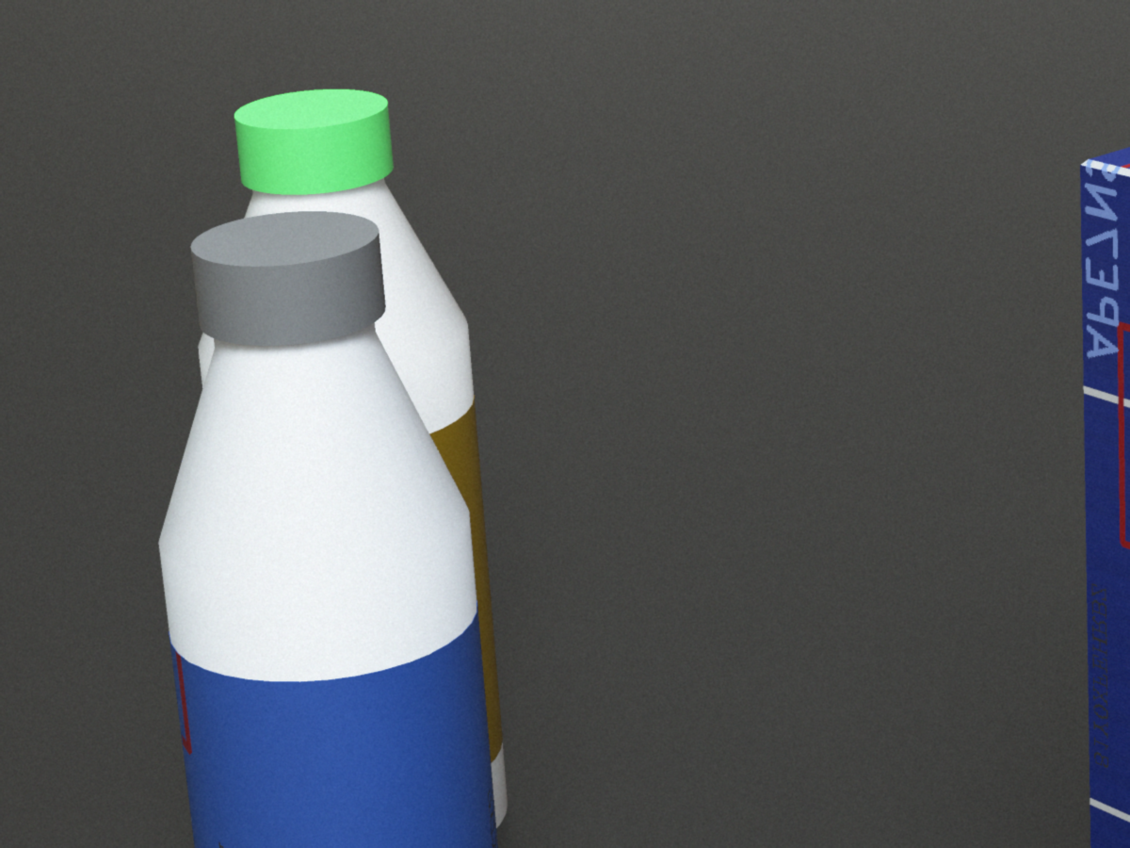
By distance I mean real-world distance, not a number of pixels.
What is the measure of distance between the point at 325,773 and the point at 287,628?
0.026 meters

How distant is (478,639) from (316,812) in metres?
0.040

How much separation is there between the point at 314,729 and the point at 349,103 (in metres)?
0.163

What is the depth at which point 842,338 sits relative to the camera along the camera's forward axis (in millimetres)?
961

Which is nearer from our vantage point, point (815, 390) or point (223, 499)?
point (223, 499)

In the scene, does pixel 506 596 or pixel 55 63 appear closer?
pixel 506 596

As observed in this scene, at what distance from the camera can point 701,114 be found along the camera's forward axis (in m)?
1.216

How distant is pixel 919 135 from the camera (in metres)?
1.167

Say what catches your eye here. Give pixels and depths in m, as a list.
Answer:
- bottle [319, 565]: 0.514 m

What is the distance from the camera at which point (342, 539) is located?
514mm

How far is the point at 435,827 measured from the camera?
535 millimetres

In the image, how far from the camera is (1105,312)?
1.476 ft

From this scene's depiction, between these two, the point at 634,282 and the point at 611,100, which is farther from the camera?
the point at 611,100

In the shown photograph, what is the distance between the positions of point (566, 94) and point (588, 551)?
46.6 centimetres

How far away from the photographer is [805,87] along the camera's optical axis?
1243 mm

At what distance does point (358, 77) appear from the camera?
1.307 meters

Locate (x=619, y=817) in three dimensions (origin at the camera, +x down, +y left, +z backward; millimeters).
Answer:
(82, -11, -681)

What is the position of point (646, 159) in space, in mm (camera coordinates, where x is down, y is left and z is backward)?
(-94, -29, -1162)
